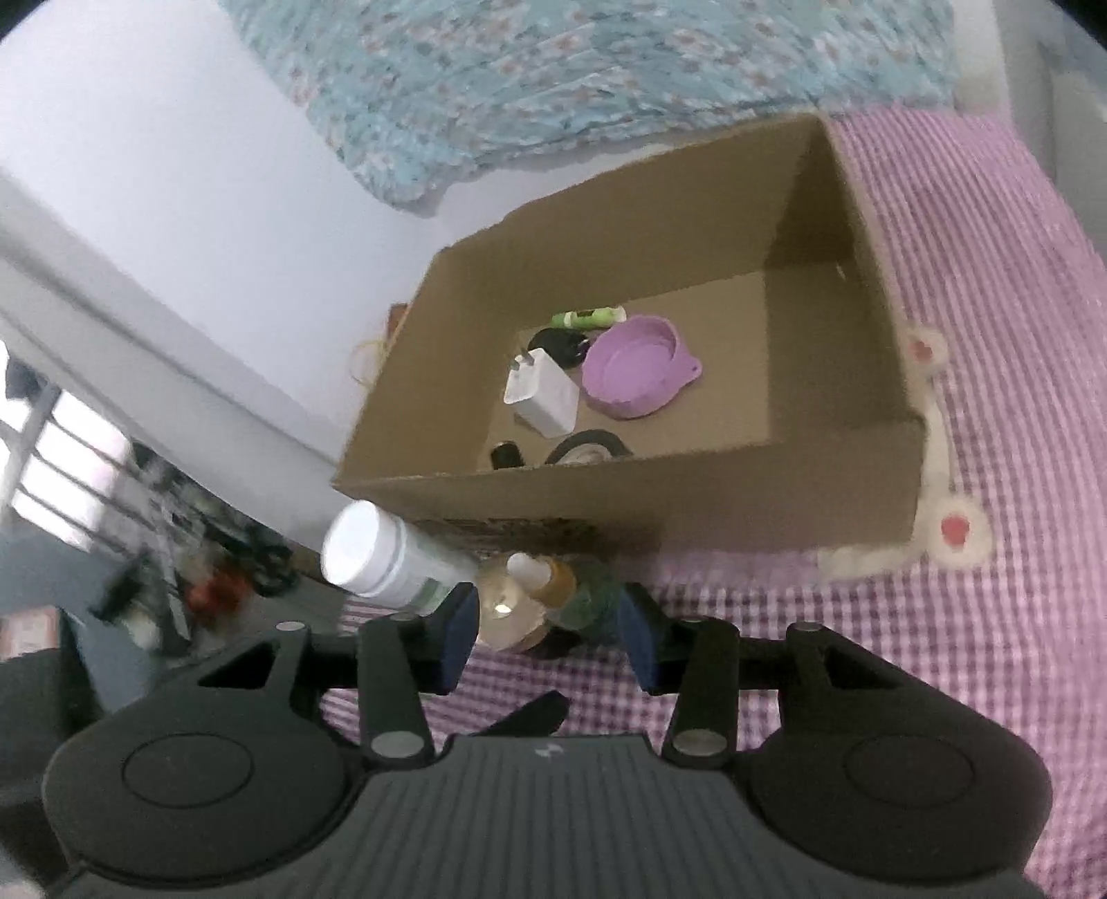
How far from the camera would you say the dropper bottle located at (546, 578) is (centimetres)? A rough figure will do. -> Around 21 centimetres.
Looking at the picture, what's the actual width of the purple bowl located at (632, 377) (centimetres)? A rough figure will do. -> Around 7 centimetres, I'd say.
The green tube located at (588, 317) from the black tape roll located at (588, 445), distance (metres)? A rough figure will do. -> That's roughly 0.12 metres.
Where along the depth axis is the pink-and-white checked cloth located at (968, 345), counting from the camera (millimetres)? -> 225 millimetres from the camera.
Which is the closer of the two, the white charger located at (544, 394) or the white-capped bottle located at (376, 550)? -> The white-capped bottle is closer.
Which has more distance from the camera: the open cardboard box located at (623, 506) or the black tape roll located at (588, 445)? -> The black tape roll is farther.
